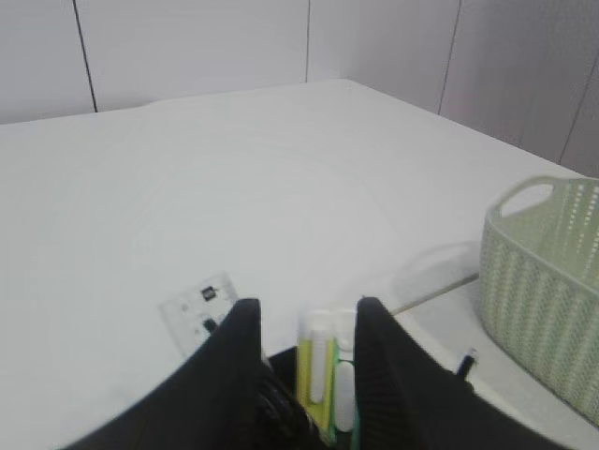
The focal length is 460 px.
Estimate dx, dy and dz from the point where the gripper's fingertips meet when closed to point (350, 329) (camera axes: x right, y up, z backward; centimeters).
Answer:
(2.0, -1.9, -7.7)

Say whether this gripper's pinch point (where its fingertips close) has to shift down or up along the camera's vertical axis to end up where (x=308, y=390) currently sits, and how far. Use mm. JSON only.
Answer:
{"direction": "down", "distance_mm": 42}

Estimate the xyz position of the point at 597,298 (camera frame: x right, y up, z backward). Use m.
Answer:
(0.158, -0.047, -0.246)

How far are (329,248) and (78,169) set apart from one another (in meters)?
0.327

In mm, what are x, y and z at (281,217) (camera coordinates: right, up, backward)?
(-19, -8, -475)

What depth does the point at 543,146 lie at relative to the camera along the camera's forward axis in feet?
4.814

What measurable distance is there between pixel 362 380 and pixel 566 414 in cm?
25.3

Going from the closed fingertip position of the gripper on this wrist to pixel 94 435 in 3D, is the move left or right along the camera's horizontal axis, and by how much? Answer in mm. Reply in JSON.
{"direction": "left", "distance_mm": 30}

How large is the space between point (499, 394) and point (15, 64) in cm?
73.2

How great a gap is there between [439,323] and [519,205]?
0.775ft

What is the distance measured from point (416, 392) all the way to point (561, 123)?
1620 millimetres

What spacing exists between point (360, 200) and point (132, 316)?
0.273 meters

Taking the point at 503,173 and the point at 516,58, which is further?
the point at 516,58

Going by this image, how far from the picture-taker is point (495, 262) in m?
0.306

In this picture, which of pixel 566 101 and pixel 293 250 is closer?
pixel 293 250

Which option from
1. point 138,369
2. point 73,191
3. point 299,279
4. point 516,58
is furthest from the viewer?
point 516,58

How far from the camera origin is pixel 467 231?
47.1cm

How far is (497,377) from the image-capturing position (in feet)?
1.027

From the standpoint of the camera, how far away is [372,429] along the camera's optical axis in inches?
3.92

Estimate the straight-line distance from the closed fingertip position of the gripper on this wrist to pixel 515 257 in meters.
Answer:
0.213

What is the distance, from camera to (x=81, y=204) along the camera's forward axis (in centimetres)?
48.3

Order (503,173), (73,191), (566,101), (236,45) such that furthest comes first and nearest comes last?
(566,101), (236,45), (503,173), (73,191)

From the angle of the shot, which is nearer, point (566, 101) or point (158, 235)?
point (158, 235)

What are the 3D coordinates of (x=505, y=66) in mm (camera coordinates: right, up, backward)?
(532, 372, -1197)

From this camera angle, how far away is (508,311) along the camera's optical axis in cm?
30.7

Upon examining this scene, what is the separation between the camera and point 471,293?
38.7 centimetres

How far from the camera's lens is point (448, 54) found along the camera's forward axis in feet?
3.550
